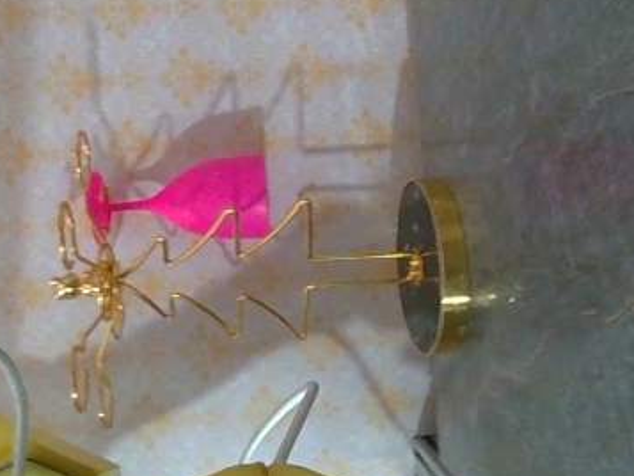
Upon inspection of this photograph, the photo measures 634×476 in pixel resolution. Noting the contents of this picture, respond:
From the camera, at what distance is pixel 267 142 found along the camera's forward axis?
721 millimetres

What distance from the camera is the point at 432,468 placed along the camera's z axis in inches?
27.04

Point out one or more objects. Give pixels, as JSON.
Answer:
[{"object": "cord", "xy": [293, 421]}]

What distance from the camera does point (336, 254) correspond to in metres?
0.74

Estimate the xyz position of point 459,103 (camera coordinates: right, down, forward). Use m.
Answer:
(0.109, -0.103, 0.542)

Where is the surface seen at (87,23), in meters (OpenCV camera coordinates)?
(-0.234, -0.218, 0.691)

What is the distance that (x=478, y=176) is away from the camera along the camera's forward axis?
514 mm

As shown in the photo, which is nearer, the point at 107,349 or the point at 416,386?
the point at 107,349

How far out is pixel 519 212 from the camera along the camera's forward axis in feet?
1.47

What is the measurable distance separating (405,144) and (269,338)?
250 mm

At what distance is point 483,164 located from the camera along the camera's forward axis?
1.641 feet

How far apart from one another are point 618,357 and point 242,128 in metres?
0.47

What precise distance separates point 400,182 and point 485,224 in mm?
244

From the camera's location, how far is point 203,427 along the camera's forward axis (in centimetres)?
72.6

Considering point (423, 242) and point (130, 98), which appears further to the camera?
point (130, 98)

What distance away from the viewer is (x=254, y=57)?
71.5 centimetres

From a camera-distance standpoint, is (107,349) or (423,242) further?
(107,349)

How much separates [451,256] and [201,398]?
32.6cm
